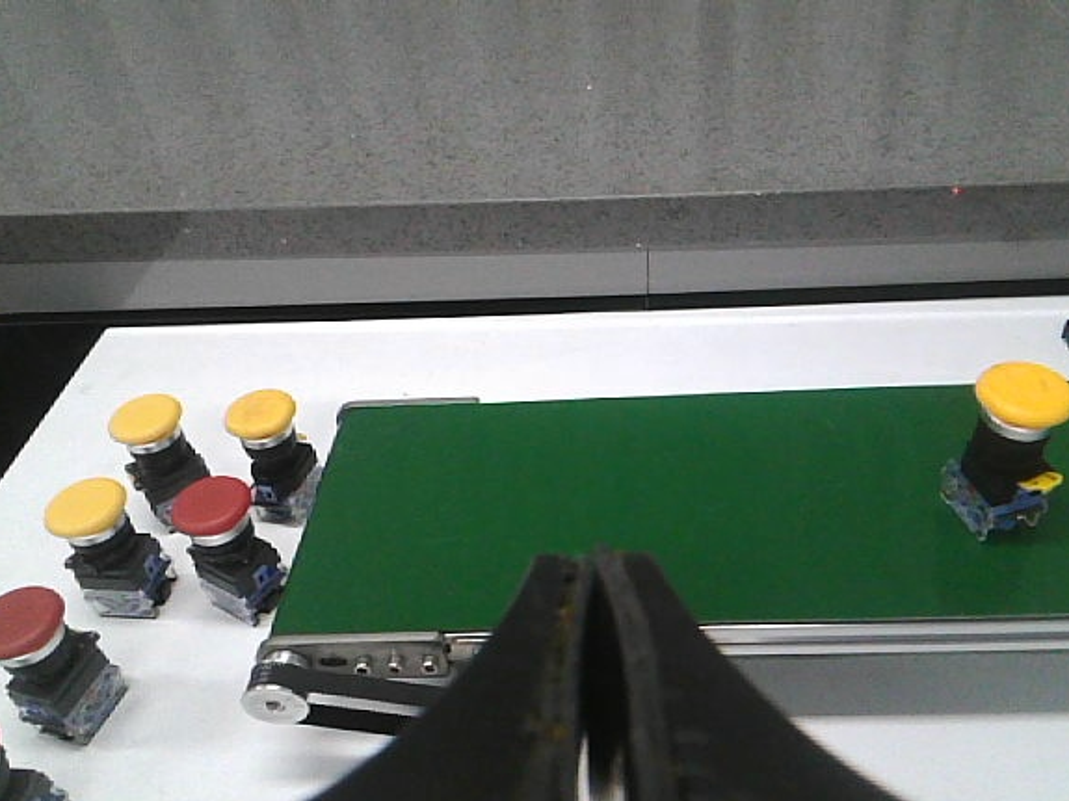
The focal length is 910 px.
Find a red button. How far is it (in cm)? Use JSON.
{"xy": [211, 506], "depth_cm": 44.5}
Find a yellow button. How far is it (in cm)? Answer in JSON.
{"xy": [1025, 394], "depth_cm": 37.8}
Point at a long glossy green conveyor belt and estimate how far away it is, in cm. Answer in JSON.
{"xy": [789, 506], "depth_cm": 43.3}
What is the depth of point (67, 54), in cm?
87.2
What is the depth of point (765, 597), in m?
0.395
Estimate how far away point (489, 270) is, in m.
0.666
